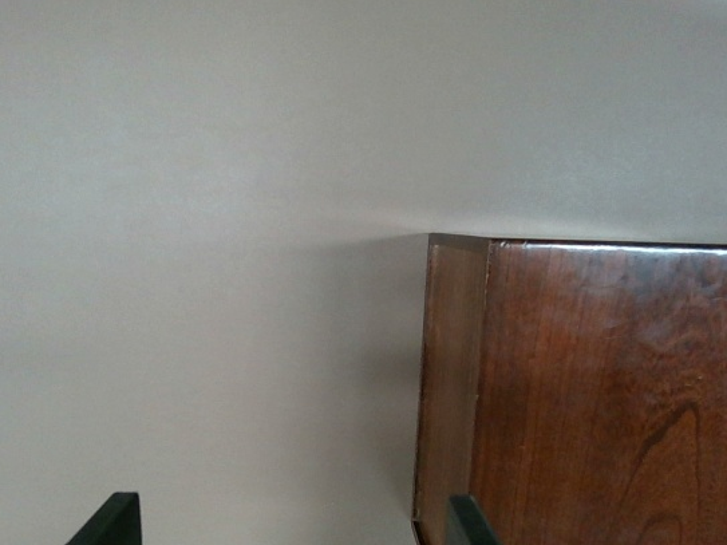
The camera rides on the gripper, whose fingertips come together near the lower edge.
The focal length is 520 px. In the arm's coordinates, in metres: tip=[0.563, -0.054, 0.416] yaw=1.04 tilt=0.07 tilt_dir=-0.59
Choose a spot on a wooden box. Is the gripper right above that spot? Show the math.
Wooden box: at (584, 399)
Spot straight below the gripper: (318, 323)
Error right in the image ≈ 0.198 m
Error up in the image ≈ -0.027 m
Image right, in the arm's axes = (cos(yaw), sin(yaw)) = (cos(1.04), sin(1.04)) = (0.506, 0.862)
Image up, in the arm's axes = (-sin(yaw), cos(yaw)) = (-0.862, 0.506)
Move = error right × image right + error up × image up = 0.198 × (0.506, 0.862) + (-0.027) × (-0.862, 0.506) = (0.123, 0.157) m
Goal = tip + move = (0.563, -0.054) + (0.123, 0.157) = (0.686, 0.103) m
Length of the move = √(0.123² + 0.157²) = 0.199 m
Lined up (within 0.02 m)? 0.199 ≥ 0.02, so no
